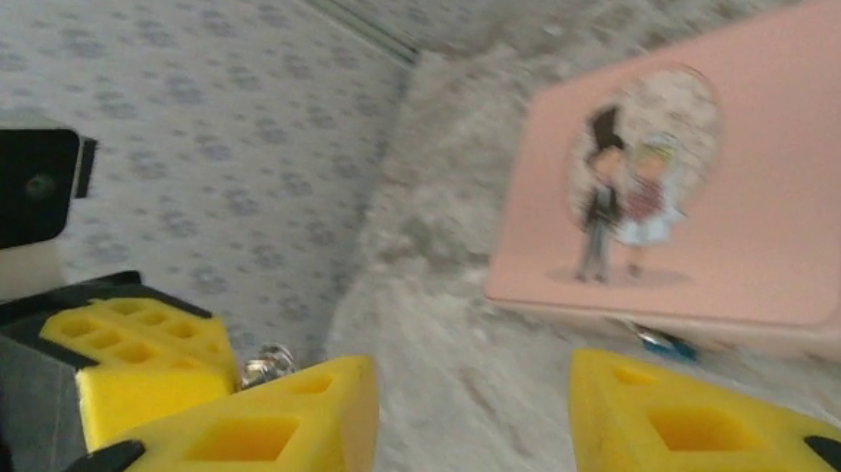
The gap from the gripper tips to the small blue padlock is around 27 centimetres.
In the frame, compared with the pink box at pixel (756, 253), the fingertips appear lower.
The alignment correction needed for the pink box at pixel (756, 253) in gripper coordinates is 14 centimetres right and 8 centimetres down.
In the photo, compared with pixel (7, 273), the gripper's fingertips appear lower.
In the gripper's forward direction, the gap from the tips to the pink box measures 15 centimetres.
